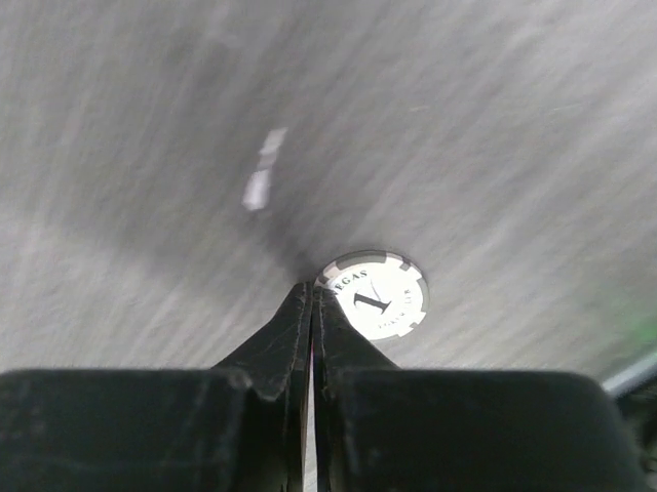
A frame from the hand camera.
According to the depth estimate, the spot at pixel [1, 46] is 4.1 in from the camera.
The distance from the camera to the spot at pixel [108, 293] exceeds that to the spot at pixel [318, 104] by 1.5 in.
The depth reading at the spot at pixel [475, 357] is 6.6 in.
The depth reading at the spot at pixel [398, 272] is 5.6 in.
